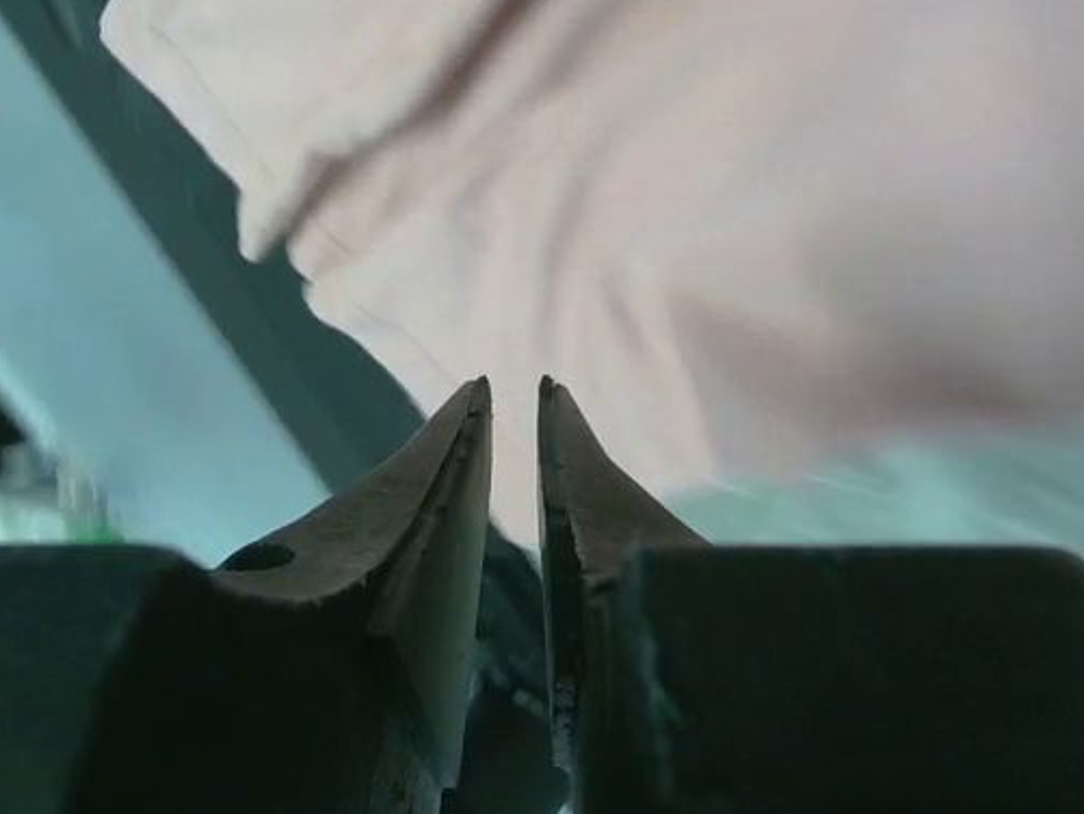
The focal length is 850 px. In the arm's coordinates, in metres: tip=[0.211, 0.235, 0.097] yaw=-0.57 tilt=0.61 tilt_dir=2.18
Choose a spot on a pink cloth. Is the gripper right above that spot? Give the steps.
Pink cloth: pixel (764, 111)
Where the gripper would land: (710, 197)
Offset right in the image ≈ 0.010 m
Offset up in the image ≈ 0.025 m
Image right, in the arm's axes = (cos(yaw), sin(yaw)) = (cos(-0.57), sin(-0.57)) = (0.842, -0.540)
Image up, in the arm's axes = (-sin(yaw), cos(yaw)) = (0.540, 0.842)
Move = offset right × image right + offset up × image up = 0.010 × (0.842, -0.540) + 0.025 × (0.540, 0.842) = (0.022, 0.016) m
New position = tip + move = (0.211, 0.235) + (0.022, 0.016) = (0.233, 0.251) m
Length of the move = √(0.022² + 0.016²) = 0.027 m
Lined up (within 0.02 m)? 0.027 ≥ 0.02, so no
